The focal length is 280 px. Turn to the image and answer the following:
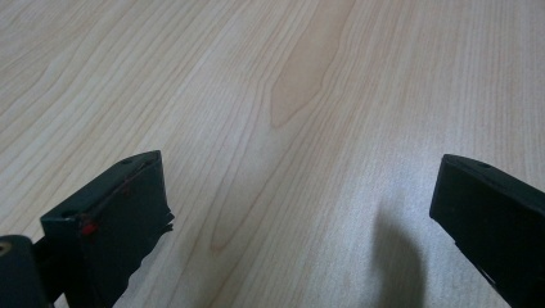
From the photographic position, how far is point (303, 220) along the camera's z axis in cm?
10.7

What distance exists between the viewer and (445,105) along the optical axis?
0.436 feet

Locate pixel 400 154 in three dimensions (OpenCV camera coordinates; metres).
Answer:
(0.056, 0.000, 0.120)

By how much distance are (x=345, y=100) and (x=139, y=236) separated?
0.105 metres

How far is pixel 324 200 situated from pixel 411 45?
4.19 inches

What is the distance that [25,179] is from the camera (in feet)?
0.386

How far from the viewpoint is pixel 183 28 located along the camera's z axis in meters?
0.163

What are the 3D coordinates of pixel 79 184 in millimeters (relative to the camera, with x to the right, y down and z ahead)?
(-81, 13, 116)

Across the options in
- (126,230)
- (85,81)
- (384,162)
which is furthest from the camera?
(85,81)

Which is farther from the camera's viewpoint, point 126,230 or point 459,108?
point 459,108

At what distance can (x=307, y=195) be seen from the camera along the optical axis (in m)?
0.112

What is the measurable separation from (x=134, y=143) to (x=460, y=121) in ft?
0.494

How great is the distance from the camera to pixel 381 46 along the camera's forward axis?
153 mm

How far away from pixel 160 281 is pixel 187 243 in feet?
0.050

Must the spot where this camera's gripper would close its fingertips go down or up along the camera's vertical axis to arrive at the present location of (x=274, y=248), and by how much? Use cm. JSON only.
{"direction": "down", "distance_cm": 2.8}

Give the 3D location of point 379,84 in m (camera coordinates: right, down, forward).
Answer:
(0.055, -0.035, 0.140)

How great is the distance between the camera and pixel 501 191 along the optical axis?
0.065m

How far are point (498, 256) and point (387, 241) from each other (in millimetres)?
38

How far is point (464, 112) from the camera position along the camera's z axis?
0.131 metres

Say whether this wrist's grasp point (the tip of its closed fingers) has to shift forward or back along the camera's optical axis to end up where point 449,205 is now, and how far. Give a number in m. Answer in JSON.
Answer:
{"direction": "back", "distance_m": 0.031}

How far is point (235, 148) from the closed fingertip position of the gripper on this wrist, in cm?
3.0

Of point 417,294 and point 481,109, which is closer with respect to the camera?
point 417,294

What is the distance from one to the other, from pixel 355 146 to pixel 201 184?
0.068 metres

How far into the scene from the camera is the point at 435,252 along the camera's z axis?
3.95 inches

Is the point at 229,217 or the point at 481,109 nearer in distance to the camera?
the point at 229,217

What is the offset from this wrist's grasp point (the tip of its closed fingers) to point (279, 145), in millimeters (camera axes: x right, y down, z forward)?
(-7, -10, 11)

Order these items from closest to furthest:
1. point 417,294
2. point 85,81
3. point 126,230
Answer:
point 126,230 < point 417,294 < point 85,81
